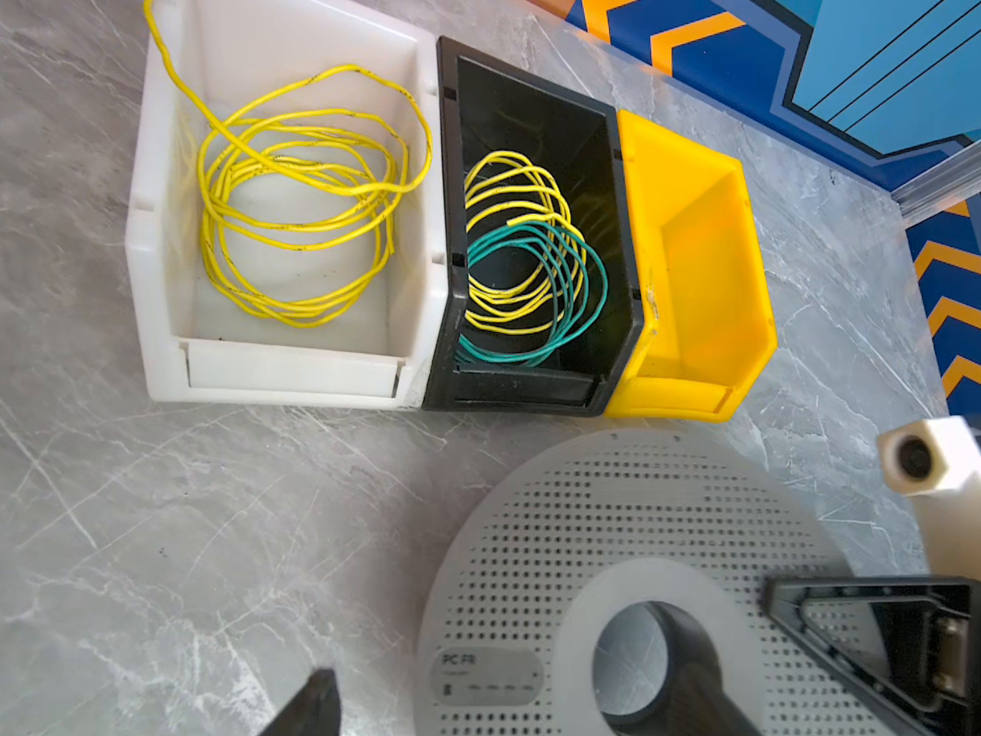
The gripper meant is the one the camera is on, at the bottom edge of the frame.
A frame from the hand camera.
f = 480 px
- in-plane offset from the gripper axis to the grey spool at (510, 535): 0.2 centimeters right / 5.1 centimeters down
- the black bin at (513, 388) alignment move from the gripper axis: 0.5 centimeters right / 2.1 centimeters down
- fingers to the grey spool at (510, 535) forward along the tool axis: 10.9 centimeters
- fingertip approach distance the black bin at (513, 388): 19.5 centimeters
